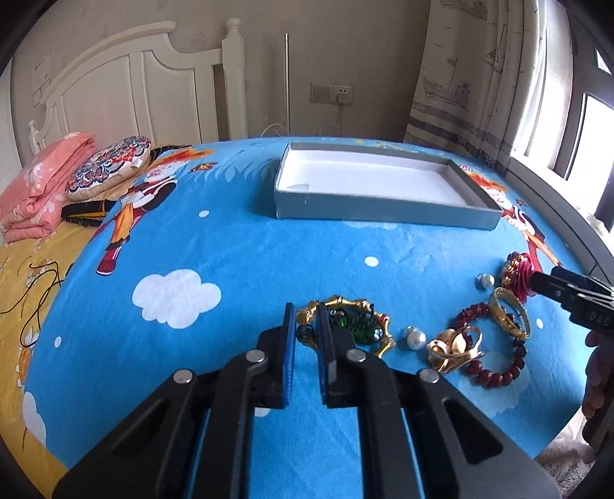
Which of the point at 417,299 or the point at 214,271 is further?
the point at 214,271

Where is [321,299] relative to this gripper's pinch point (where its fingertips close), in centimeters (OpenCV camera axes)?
(1.2, 0.1, 4.8)

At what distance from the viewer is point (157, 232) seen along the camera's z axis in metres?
0.24

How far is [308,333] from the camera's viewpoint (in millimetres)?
121

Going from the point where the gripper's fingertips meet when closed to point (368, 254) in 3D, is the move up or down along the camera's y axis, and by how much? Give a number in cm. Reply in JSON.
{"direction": "up", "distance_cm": 3.3}

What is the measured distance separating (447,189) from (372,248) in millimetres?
215

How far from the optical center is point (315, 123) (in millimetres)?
896

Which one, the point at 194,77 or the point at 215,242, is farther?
the point at 194,77

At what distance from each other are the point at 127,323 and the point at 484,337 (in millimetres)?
300

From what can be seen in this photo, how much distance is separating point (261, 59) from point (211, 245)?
896 millimetres

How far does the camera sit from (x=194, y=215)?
258 mm

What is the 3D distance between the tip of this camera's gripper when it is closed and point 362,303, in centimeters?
4.8

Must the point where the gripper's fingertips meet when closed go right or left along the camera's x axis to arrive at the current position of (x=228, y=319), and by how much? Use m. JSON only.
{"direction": "left", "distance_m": 0.057}

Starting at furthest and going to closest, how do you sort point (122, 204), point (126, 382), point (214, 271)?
point (122, 204)
point (214, 271)
point (126, 382)

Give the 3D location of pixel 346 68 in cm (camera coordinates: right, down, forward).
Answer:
(16.5, -74.4, 73.6)

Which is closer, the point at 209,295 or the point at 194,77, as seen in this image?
the point at 209,295

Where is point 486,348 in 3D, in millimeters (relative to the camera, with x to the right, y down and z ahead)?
(146, 78, 138)

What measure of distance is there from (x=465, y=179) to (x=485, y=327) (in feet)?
0.88

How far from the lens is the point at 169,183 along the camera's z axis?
1.053ft

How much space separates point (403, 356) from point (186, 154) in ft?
1.58

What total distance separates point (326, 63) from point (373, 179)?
76.1 centimetres

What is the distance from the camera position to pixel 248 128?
0.89 metres

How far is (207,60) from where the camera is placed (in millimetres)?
628

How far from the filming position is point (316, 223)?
0.25 meters

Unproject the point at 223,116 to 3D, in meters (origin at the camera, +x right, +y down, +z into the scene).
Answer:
(-0.341, -0.564, 0.822)

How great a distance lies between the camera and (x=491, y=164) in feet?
1.52

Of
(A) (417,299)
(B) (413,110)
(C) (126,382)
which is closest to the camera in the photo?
(C) (126,382)
